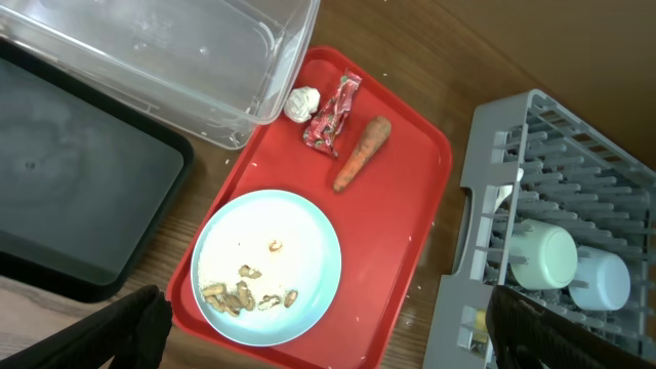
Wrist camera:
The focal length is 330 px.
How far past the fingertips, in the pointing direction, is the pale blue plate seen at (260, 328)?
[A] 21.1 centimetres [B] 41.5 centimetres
A
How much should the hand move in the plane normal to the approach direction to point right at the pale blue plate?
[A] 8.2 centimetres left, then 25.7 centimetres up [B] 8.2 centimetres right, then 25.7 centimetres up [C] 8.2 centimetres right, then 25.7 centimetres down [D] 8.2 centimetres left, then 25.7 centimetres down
D
